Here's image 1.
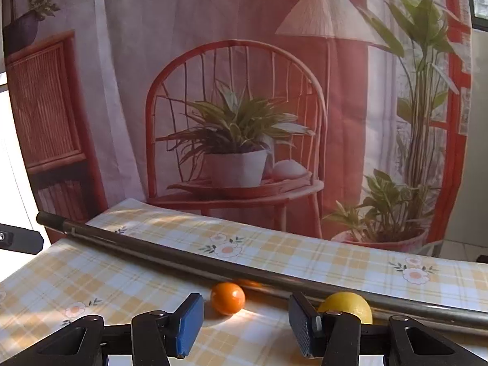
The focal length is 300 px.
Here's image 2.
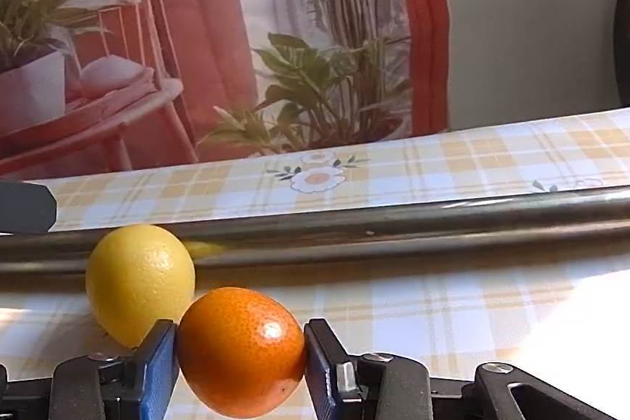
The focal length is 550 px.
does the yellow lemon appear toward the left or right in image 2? Left
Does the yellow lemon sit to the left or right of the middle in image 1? Right
